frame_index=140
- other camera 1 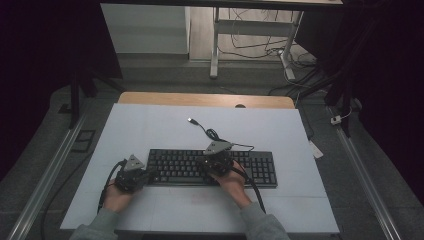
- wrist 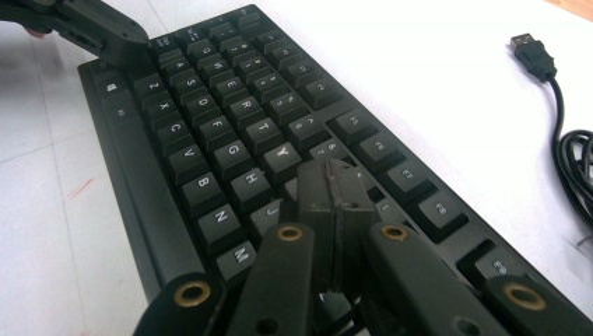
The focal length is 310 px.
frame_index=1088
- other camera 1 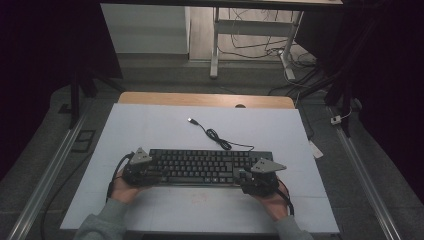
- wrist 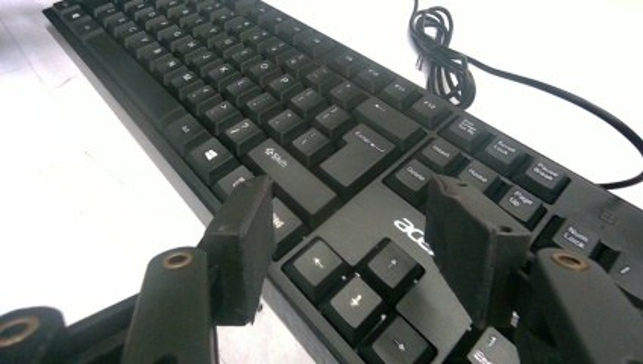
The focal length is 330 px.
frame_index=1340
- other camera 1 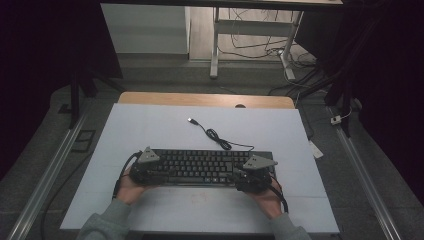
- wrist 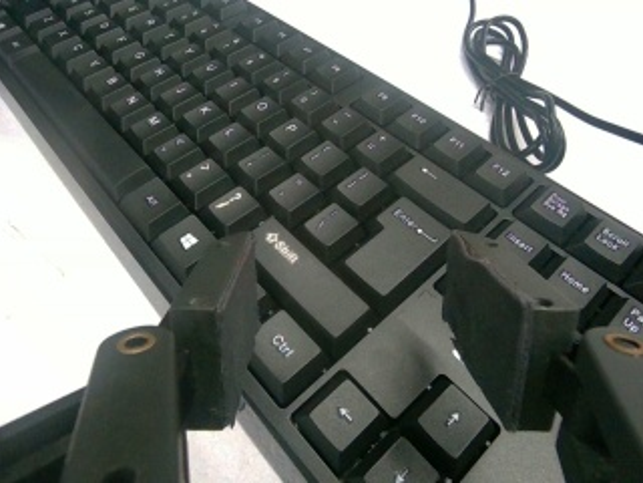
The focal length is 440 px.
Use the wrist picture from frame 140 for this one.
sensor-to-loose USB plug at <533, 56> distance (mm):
204
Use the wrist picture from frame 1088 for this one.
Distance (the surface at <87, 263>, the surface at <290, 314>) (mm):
93
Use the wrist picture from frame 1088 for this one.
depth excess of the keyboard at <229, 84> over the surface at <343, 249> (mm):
60
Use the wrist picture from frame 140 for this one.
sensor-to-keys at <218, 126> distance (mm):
151
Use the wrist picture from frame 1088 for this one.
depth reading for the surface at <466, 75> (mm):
180
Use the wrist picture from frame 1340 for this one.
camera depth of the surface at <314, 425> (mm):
108
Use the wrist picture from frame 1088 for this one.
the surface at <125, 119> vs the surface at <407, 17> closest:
surface at <125, 119>
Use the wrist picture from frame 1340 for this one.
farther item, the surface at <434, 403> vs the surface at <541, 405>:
surface at <434, 403>
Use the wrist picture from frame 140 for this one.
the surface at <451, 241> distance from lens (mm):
118
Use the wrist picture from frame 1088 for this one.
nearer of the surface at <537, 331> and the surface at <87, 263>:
surface at <537, 331>
